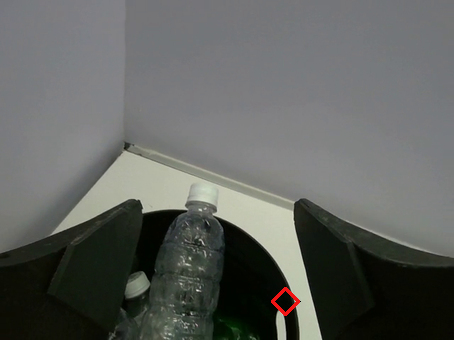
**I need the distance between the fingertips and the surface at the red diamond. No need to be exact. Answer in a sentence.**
From the end effector fingertips to the surface at the red diamond it is 161 mm.

